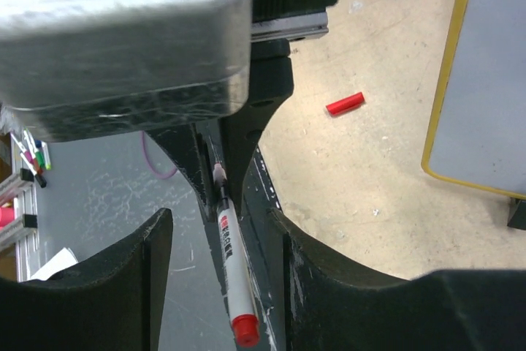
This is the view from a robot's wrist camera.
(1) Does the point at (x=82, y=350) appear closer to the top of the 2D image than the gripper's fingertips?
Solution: no
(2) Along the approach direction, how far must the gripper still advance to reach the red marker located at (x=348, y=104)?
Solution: 0.229 meters
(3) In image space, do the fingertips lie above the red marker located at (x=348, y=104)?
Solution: no
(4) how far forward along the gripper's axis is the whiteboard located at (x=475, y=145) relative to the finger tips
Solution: 0.103 meters
